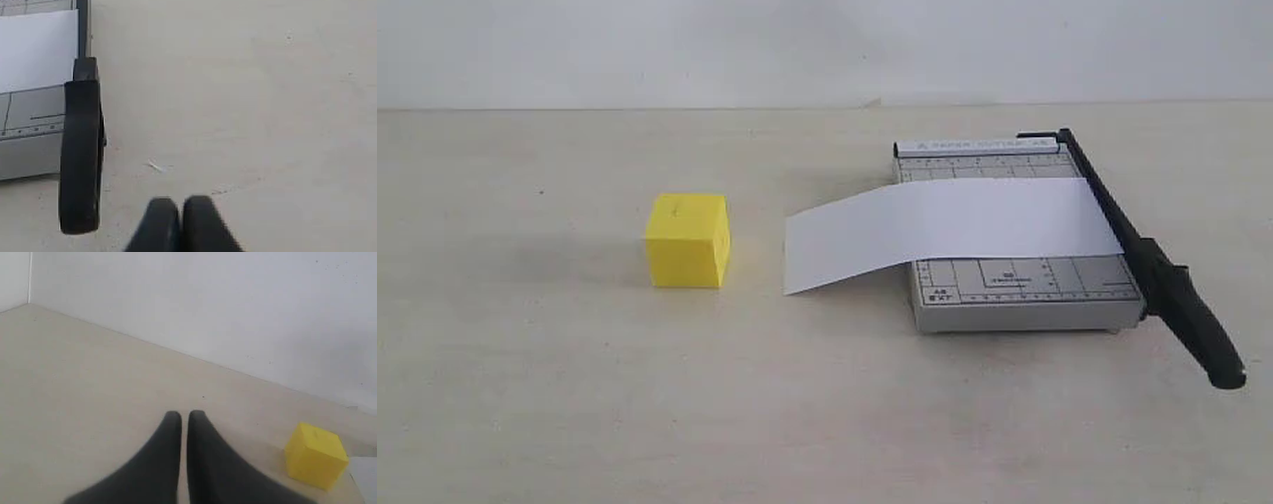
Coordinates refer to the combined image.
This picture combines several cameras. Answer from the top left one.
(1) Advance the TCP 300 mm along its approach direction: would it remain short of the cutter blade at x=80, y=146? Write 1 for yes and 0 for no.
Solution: 0
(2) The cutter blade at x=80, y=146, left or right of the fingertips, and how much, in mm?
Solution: left 52
